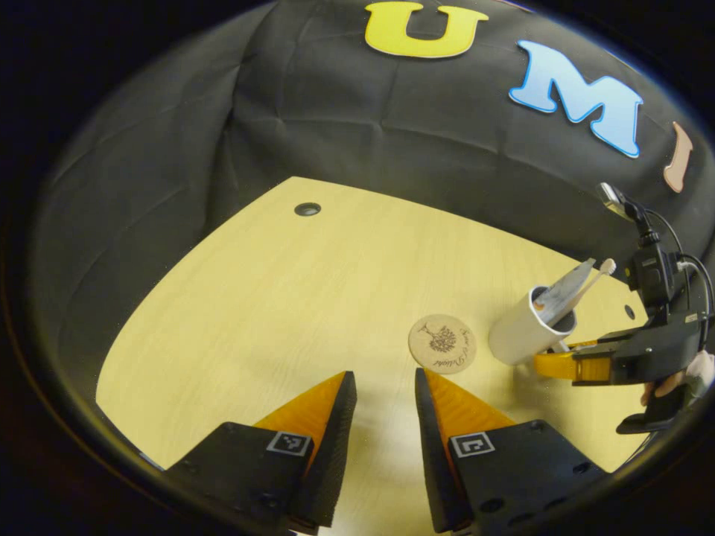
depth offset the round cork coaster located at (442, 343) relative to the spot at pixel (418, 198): -33.0 centimetres
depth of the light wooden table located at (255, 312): 34.7 centimetres
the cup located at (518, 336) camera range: 25.1 centimetres
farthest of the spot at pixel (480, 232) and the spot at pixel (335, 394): the spot at pixel (480, 232)
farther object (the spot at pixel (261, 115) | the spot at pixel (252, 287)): the spot at pixel (261, 115)
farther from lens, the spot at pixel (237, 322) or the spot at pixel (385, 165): the spot at pixel (385, 165)
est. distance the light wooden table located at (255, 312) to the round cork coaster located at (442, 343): 29.2 centimetres
